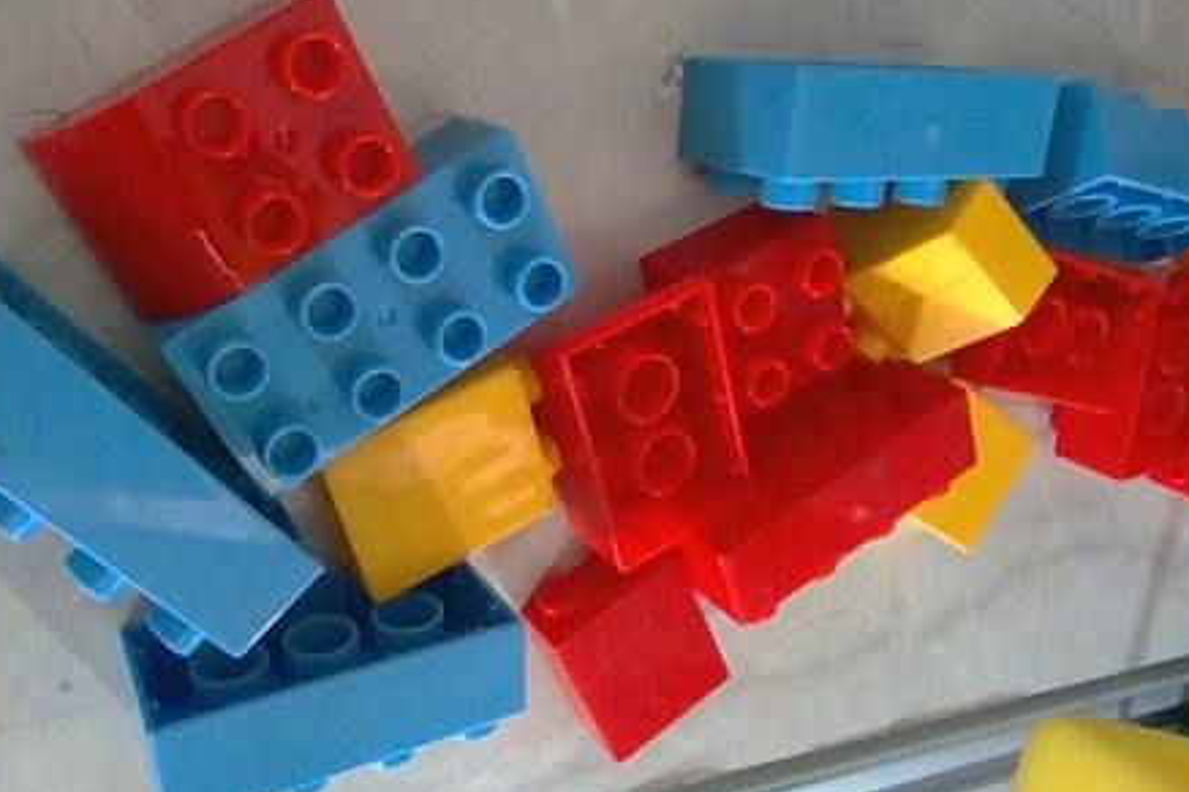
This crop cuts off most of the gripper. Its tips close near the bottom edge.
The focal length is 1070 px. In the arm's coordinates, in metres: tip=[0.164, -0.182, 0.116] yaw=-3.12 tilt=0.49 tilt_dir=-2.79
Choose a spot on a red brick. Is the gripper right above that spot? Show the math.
Red brick: at (221, 156)
Where the gripper would land: (237, 471)
Error right in the image ≈ 0.001 m
Error up in the image ≈ 0.046 m
Image right, in the arm's axes = (cos(yaw), sin(yaw)) = (cos(-3.12), sin(-3.12)) = (-1.000, -0.022)
Image up, in the arm's axes = (-sin(yaw), cos(yaw)) = (0.022, -1.000)
Move = error right * image right + error up * image up = 0.001 * (-1.000, -0.022) + 0.046 * (0.022, -1.000) = (0.000, -0.046) m
Target = tip + move = (0.164, -0.182) + (0.000, -0.046) = (0.164, -0.228) m
Length of the move = sqrt(0.000^2 + (-0.046)^2) = 0.046 m
Lined up (within 0.02 m)? 0.046 >= 0.02, so no
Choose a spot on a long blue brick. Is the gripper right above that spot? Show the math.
Long blue brick: at (82, 455)
Where the gripper would land: (237, 471)
Error right in the image ≈ -0.022 m
Error up in the image ≈ 0.009 m
Image right, in the arm's axes = (cos(yaw), sin(yaw)) = (cos(-3.12), sin(-3.12)) = (-1.000, -0.022)
Image up, in the arm's axes = (-sin(yaw), cos(yaw)) = (0.022, -1.000)
Move = error right * image right + error up * image up = -0.022 * (-1.000, -0.022) + 0.009 * (0.022, -1.000) = (0.022, -0.009) m
Target = tip + move = (0.164, -0.182) + (0.022, -0.009) = (0.186, -0.191) m
Length of the move = sqrt(0.022^2 + (-0.009)^2) = 0.024 m
Lined up (within 0.02 m)? 0.024 >= 0.02, so no
